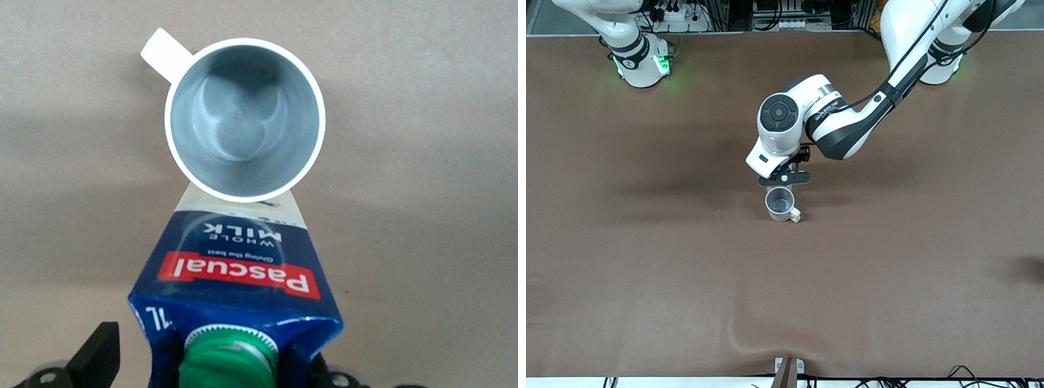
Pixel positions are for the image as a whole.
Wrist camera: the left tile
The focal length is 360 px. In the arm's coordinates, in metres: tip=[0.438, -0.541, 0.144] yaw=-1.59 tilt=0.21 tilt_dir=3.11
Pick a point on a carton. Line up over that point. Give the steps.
Carton: pixel (210, 353)
Spot straight below the gripper: (204, 350)
Offset right in the image ≈ 0.006 m
Offset up in the image ≈ 0.035 m
Image right, in the arm's axes = (cos(yaw), sin(yaw)) = (cos(-1.59), sin(-1.59)) = (-0.019, -1.000)
Image up, in the arm's axes = (-sin(yaw), cos(yaw)) = (1.000, -0.019)
Move = offset right × image right + offset up × image up = 0.006 × (-0.019, -1.000) + 0.035 × (1.000, -0.019) = (0.035, -0.007) m
New position = tip + move = (0.438, -0.541) + (0.035, -0.007) = (0.473, -0.548) m
Length of the move = √(0.035² + (-0.007)²) = 0.036 m
Lined up already (within 0.02 m)? 0.036 ≥ 0.02, so no
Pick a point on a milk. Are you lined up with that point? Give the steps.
Milk: pixel (234, 294)
Spot straight below the gripper: (204, 350)
Offset right in the image ≈ 0.013 m
Offset up in the image ≈ 0.047 m
Image right, in the arm's axes = (cos(yaw), sin(yaw)) = (cos(-1.59), sin(-1.59)) = (-0.019, -1.000)
Image up, in the arm's axes = (-sin(yaw), cos(yaw)) = (1.000, -0.019)
Move = offset right × image right + offset up × image up = 0.013 × (-0.019, -1.000) + 0.047 × (1.000, -0.019) = (0.047, -0.014) m
New position = tip + move = (0.438, -0.541) + (0.047, -0.014) = (0.485, -0.555) m
Length of the move = √(0.047² + (-0.014)²) = 0.049 m
Lined up (within 0.02 m)? 0.049 ≥ 0.02, so no
